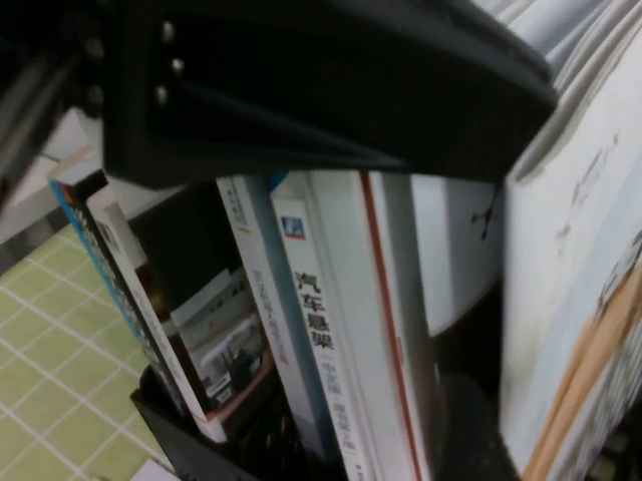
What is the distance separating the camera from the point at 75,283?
0.591 m

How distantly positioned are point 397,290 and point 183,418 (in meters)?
0.213

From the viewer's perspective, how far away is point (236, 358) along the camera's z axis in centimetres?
31.7

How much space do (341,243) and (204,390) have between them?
16.2cm

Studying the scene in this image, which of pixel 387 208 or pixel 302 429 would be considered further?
pixel 302 429

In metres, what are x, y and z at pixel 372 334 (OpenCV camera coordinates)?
(0.020, 0.029, 0.200)

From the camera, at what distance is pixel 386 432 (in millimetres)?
237

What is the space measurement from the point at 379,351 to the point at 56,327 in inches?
16.82

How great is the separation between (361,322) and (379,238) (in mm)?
41

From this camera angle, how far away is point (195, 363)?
11.67 inches

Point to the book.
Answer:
(572,300)

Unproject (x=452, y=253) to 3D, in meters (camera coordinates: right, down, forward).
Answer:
(0.036, 0.001, 0.156)

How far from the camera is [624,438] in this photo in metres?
0.398

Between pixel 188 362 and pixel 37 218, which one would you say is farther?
pixel 37 218

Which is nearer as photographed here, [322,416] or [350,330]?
[350,330]

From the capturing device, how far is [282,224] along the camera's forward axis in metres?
0.187

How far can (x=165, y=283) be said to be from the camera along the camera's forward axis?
10.18 inches

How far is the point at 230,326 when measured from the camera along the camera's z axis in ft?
0.998
